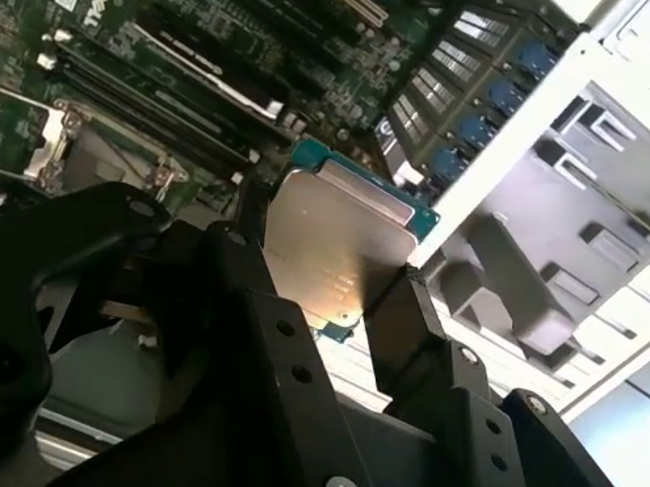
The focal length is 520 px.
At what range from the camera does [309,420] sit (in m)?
0.069

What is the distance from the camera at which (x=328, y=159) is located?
0.438 feet

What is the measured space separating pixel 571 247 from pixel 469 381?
39.2cm

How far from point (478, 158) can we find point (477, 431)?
0.167 meters

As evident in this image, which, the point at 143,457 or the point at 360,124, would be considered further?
the point at 360,124

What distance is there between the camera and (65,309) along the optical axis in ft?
0.298

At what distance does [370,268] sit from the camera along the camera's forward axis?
0.151 metres

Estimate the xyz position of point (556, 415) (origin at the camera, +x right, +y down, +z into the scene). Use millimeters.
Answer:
(50, 37, 111)

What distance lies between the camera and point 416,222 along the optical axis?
14.4cm

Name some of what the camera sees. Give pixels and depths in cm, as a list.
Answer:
- cpu [332,246]: 14.6 cm

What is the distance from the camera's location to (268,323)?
3.35 inches

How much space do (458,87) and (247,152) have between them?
15.4cm

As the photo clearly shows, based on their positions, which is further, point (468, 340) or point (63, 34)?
point (468, 340)

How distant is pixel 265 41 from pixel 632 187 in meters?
0.313

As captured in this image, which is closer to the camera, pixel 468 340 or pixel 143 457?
pixel 143 457

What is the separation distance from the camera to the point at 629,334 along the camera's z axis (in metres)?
0.518

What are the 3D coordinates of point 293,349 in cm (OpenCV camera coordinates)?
(-0.5, 1.7, 8.2)

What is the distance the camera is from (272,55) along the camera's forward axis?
352 millimetres
